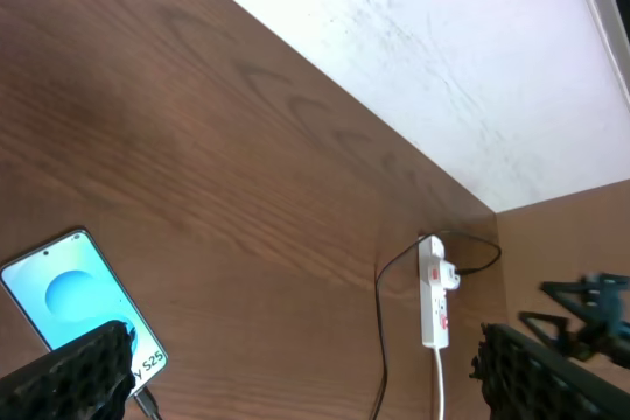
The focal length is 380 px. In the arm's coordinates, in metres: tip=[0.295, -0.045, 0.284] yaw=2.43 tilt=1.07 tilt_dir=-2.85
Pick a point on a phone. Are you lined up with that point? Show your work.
Phone: pixel (61, 281)
Spot straight below the gripper: (36, 351)
Error right in the image ≈ 0.003 m
Error up in the image ≈ 0.054 m
Image right, in the arm's axes = (cos(yaw), sin(yaw)) = (cos(2.43), sin(2.43)) = (-0.757, 0.653)
Image up, in the arm's axes = (-sin(yaw), cos(yaw)) = (-0.653, -0.757)
Move = error right * image right + error up * image up = 0.003 * (-0.757, 0.653) + 0.054 * (-0.653, -0.757) = (-0.038, -0.039) m
Goal = tip + move = (0.295, -0.045) + (-0.038, -0.039) = (0.257, -0.084) m
Distance to move = sqrt((-0.038)^2 + (-0.039)^2) = 0.054 m
Lined up (within 0.02 m)? 0.054 >= 0.02, so no
